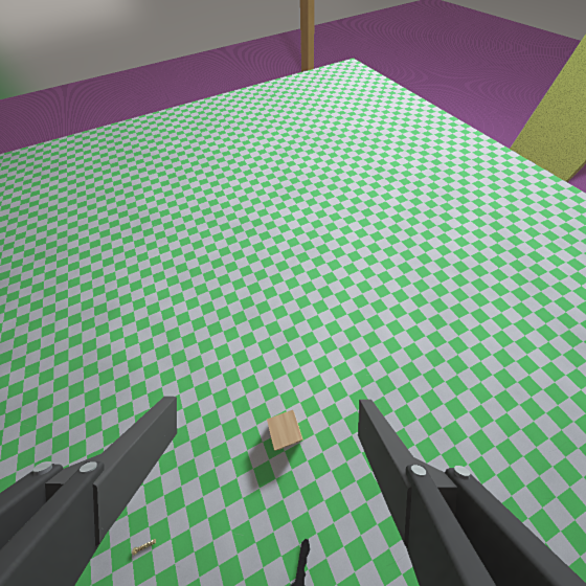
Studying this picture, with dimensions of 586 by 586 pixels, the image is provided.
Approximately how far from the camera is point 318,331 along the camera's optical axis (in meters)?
0.306

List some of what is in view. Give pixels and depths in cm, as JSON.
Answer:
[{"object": "bolt", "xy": [142, 546], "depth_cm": 21.3}, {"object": "key", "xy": [301, 564], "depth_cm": 20.3}, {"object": "block", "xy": [284, 430], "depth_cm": 23.1}]

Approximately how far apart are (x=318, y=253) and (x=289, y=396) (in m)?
0.194

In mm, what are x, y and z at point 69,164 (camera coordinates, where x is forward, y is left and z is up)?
(522, 452, 259)

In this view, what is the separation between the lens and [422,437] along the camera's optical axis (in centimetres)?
24.4

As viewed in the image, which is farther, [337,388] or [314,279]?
[314,279]

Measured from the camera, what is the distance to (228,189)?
45.1 cm

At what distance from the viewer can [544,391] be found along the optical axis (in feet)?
0.848

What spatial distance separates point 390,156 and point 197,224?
367 millimetres

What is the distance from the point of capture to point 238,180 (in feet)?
1.521

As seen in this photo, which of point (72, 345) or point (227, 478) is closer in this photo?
point (227, 478)

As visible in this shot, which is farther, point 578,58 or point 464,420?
point 578,58

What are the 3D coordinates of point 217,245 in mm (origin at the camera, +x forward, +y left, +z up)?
(386, 113, 71)

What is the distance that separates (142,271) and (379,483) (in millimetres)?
377

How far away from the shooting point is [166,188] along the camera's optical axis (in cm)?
46.3

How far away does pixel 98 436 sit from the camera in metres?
0.260

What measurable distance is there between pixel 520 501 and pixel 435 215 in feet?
1.126

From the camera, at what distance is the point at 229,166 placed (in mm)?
487
